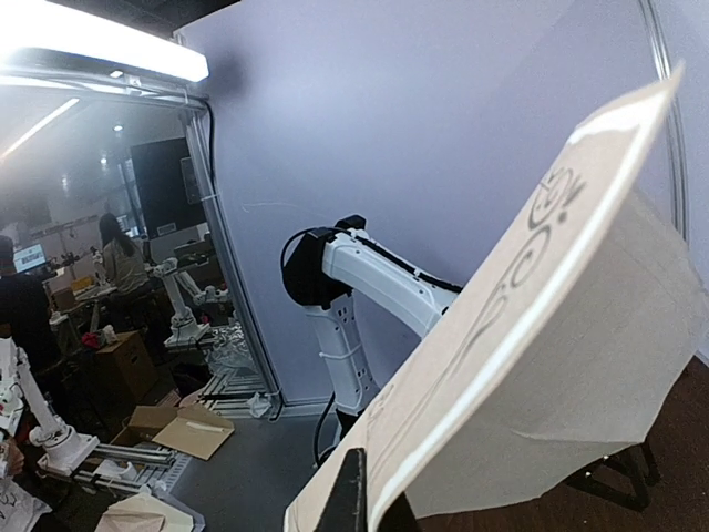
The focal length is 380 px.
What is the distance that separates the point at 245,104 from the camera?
0.684 m

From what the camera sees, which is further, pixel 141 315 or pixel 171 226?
pixel 141 315

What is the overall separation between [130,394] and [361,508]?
311.6 cm

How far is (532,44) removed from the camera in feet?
1.939

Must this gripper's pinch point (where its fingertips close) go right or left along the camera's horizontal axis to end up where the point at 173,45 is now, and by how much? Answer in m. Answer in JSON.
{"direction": "left", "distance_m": 0.287}

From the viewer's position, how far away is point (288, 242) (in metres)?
0.689

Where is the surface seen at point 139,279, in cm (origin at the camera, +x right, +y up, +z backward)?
(-206.1, -15.2, -309.9)

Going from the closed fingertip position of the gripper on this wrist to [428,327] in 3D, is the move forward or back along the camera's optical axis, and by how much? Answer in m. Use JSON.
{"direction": "forward", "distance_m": 0.303}

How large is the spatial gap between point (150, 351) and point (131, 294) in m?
0.572

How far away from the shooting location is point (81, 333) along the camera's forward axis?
268.5 cm

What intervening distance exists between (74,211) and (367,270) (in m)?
3.944

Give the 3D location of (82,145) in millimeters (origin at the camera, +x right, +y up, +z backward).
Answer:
(-2763, 1173, -2913)

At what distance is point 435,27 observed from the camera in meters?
0.604

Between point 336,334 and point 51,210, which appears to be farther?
point 51,210

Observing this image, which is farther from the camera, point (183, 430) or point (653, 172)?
point (183, 430)

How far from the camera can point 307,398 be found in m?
0.859

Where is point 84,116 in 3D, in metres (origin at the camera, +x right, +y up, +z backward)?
(-2.715, 1.446, -2.825)

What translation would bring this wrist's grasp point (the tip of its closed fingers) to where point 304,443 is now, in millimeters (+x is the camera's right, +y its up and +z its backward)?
(-118, -323, -629)

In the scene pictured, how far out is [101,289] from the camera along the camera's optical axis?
117.16 inches

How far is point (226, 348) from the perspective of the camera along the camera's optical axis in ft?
3.512

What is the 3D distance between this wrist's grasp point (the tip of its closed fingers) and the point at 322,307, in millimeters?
429

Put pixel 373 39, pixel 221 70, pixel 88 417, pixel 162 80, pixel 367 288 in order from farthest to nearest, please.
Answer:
pixel 88 417
pixel 221 70
pixel 373 39
pixel 162 80
pixel 367 288

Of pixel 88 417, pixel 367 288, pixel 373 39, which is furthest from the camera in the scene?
pixel 88 417

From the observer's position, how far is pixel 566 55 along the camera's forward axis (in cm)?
58.6

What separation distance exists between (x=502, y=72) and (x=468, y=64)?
6.8 centimetres

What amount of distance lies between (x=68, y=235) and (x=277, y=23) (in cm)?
364.8

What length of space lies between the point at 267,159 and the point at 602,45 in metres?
0.732
